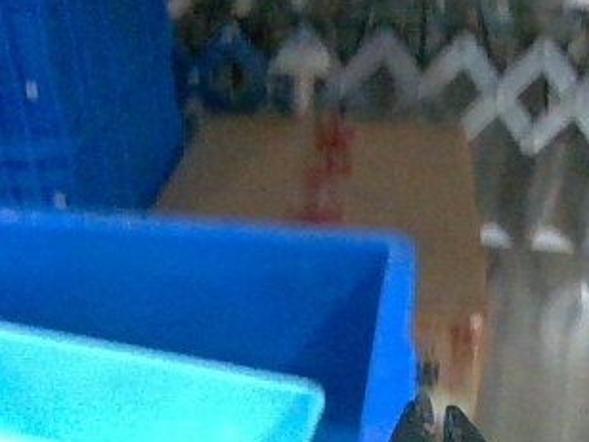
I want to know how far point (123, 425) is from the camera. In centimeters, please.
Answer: Looks like 52.3 centimeters.
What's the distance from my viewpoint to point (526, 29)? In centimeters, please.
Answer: It's roughly 108.0 centimeters from the lens.
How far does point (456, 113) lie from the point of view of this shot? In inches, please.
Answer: That's 43.2 inches.
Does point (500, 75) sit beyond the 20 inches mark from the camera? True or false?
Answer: True.
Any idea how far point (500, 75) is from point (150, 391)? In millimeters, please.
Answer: I'd say 754 millimeters.
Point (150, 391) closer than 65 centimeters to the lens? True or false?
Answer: True.
